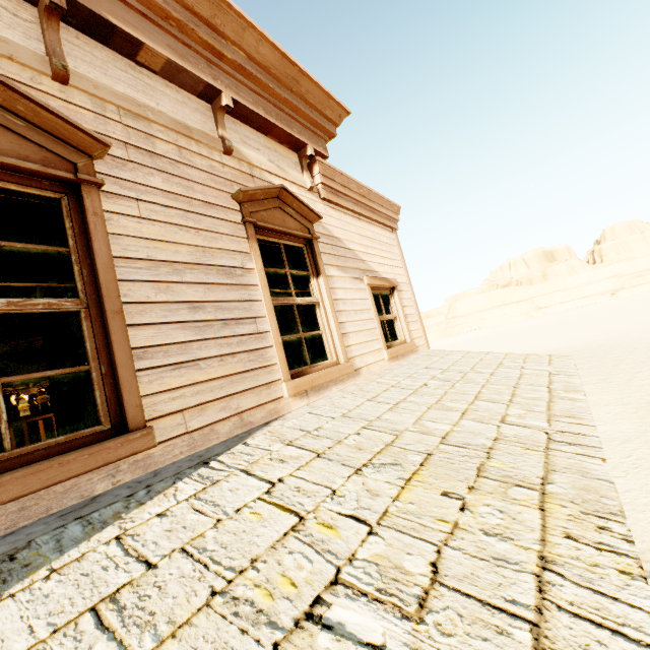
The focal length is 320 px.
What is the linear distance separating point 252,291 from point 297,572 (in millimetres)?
2393

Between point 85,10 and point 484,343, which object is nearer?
point 85,10

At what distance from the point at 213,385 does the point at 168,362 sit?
1.33ft

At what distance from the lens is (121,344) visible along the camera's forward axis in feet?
6.88

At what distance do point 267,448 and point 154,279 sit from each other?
1497mm

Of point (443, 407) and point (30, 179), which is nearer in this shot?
point (30, 179)

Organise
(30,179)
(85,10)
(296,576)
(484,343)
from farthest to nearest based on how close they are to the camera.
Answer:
1. (484,343)
2. (85,10)
3. (30,179)
4. (296,576)

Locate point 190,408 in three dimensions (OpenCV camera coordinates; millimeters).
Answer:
(-986, 614, 2381)

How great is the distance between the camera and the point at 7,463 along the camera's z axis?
162 centimetres

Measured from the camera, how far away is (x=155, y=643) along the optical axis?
39.0 inches

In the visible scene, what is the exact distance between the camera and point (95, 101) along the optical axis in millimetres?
2418

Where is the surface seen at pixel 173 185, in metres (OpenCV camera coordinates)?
(-1.29, -1.19, 2.77)

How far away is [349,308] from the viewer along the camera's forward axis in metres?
4.59

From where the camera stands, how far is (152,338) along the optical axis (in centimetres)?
230

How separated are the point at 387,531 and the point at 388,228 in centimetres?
609

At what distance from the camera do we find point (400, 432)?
2572mm

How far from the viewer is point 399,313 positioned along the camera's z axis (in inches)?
239

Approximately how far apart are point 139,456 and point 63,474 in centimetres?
40

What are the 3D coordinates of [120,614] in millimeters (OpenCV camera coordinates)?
(-684, 970, 1087)

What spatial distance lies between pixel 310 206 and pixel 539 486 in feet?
11.9

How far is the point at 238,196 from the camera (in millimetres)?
3262

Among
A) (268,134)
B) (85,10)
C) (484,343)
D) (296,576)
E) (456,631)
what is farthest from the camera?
(484,343)

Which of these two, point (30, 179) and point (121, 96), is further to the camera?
point (121, 96)
